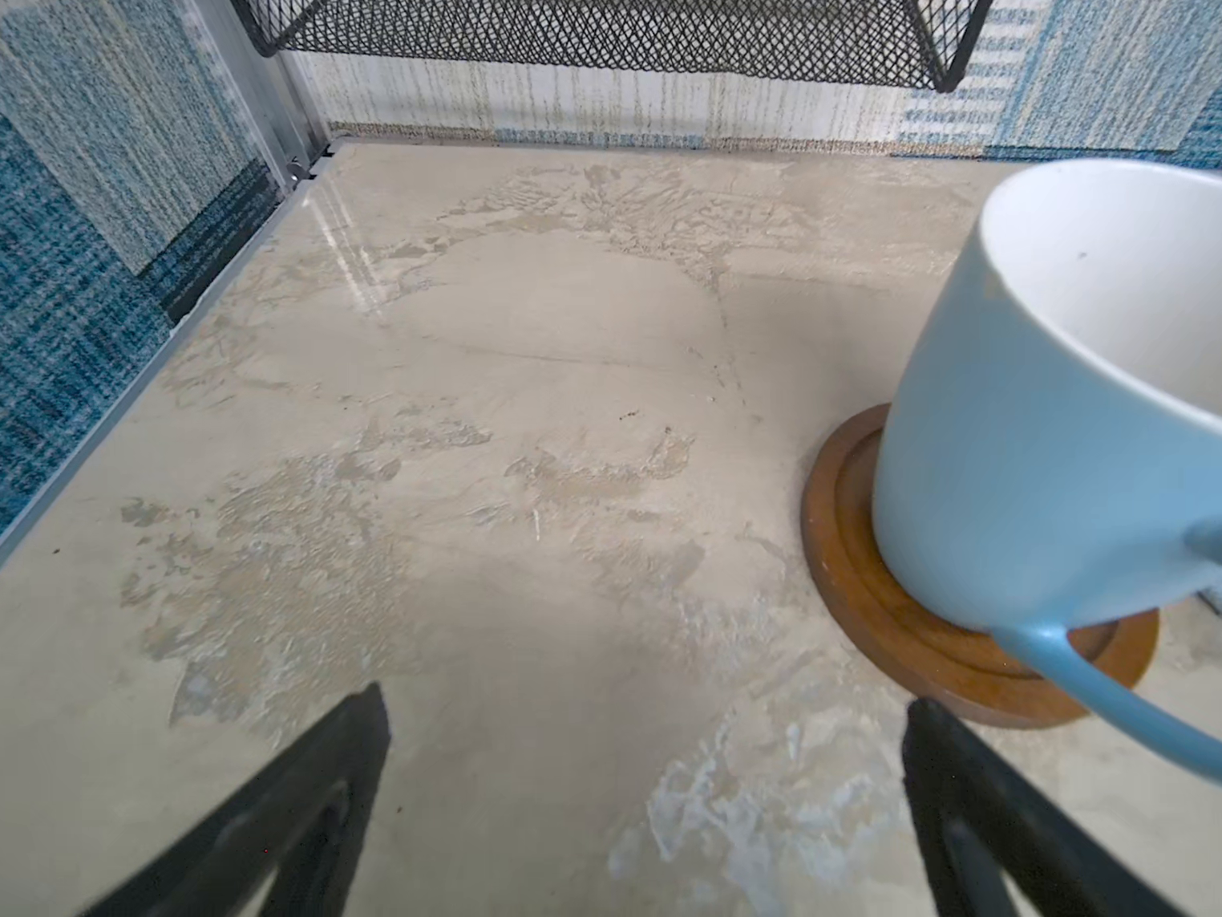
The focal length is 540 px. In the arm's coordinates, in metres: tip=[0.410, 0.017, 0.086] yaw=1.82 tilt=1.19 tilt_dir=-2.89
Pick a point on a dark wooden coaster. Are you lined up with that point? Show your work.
Dark wooden coaster: at (947, 661)
Where the gripper would land, going straight down: (639, 802)
Error right in the picture: about 0.091 m
Error up in the picture: about 0.030 m
Picture right, in the arm's axes = (cos(yaw), sin(yaw)) = (cos(1.82), sin(1.82)) = (-0.247, 0.969)
Picture up, in the arm's axes = (-sin(yaw), cos(yaw)) = (-0.969, -0.247)
Move = error right * picture right + error up * picture up = 0.091 * (-0.247, 0.969) + 0.030 * (-0.969, -0.247) = (-0.052, 0.081) m
Goal = tip + move = (0.410, 0.017) + (-0.052, 0.081) = (0.358, 0.098) m
Distance to move = sqrt((-0.052)^2 + 0.081^2) = 0.096 m
Lined up (within 0.02 m)? 0.096 >= 0.02, so no
